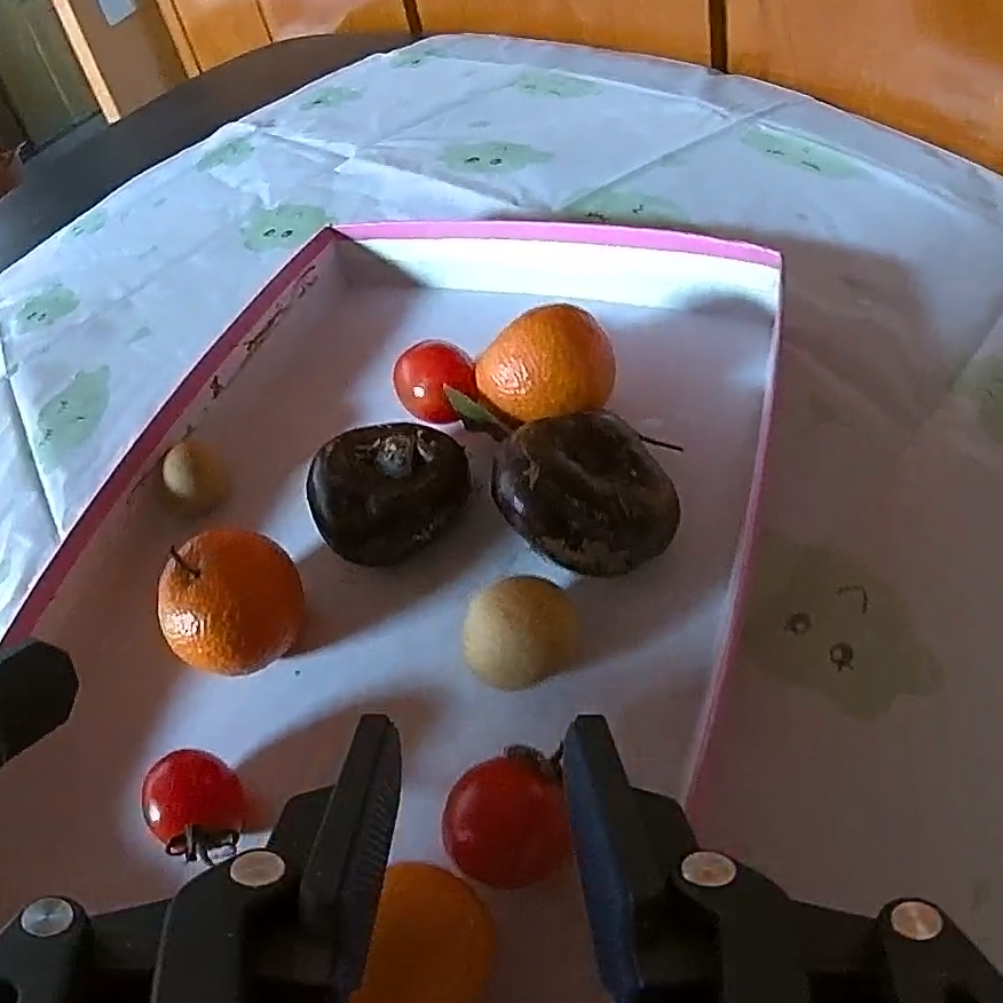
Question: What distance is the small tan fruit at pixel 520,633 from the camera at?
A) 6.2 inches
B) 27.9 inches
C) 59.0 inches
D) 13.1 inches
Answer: A

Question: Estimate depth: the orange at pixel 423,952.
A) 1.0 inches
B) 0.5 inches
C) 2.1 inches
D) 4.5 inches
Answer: D

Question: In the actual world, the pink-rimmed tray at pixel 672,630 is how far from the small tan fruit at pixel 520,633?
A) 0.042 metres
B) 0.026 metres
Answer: A

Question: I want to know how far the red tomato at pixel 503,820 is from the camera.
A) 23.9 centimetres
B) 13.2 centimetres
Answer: B

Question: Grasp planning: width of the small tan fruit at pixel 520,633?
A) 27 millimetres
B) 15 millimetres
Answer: A

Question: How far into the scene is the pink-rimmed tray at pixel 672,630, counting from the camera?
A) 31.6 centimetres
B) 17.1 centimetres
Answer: B

